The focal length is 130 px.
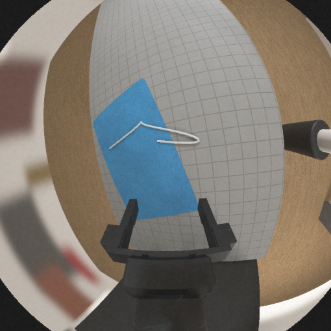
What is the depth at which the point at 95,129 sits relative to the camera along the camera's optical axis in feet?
1.185

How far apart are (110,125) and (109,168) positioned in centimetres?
13.3

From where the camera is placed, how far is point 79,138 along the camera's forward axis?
67.91 inches

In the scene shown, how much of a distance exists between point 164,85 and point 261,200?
1.122ft

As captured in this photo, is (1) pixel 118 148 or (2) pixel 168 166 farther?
(1) pixel 118 148

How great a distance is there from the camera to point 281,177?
0.623 feet

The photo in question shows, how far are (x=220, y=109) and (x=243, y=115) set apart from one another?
0.160 feet

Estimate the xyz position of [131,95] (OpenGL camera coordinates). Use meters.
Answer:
(-0.089, 0.182, -0.284)

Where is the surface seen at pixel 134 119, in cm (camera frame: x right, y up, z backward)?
(-7.8, 11.6, -29.5)

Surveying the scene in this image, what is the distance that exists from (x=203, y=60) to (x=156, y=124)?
18.6cm

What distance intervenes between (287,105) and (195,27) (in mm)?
1093

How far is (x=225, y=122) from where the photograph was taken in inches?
8.66

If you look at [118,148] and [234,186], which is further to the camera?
[118,148]

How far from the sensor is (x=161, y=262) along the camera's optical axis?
0.066 metres

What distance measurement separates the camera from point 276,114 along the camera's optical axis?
169 millimetres

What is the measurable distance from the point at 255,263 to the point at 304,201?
3.716ft

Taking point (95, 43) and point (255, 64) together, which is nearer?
point (255, 64)

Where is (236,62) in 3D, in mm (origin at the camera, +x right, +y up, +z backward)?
(148, 218, -173)

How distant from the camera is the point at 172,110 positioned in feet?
0.840

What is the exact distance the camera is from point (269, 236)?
21.8 centimetres

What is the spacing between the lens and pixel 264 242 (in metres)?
0.226
